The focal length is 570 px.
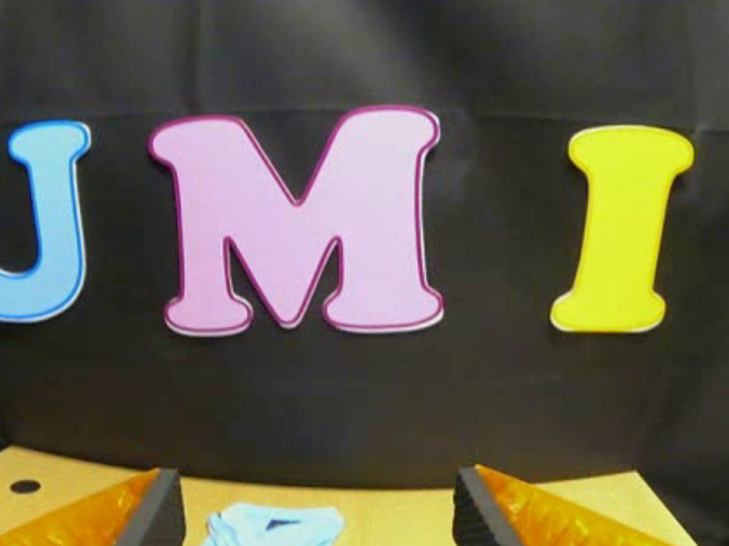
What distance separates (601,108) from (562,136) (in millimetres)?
67

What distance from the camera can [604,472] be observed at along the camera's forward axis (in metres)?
0.766

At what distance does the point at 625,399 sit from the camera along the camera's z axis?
28.56 inches

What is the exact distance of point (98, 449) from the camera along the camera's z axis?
32.47 inches

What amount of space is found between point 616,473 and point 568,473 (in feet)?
0.287

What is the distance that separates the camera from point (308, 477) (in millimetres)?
797

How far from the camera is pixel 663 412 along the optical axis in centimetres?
72.7

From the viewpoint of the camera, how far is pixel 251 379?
740 mm

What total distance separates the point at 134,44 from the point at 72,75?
0.101 m

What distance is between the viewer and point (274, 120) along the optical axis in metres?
0.649

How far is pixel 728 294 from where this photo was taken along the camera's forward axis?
66.6 cm

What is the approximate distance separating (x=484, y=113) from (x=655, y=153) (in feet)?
0.768

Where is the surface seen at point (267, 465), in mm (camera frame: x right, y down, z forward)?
(-142, 335, 795)

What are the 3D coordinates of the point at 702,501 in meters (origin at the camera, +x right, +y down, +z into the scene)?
(0.560, 0.436, 0.724)

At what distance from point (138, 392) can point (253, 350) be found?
20.5 cm

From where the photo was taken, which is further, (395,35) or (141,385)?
(141,385)

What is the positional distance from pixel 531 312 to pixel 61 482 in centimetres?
77.8

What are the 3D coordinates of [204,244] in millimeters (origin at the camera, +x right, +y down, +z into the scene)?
(-202, -40, 684)

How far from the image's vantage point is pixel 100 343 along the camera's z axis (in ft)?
2.396

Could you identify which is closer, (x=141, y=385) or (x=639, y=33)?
(x=639, y=33)
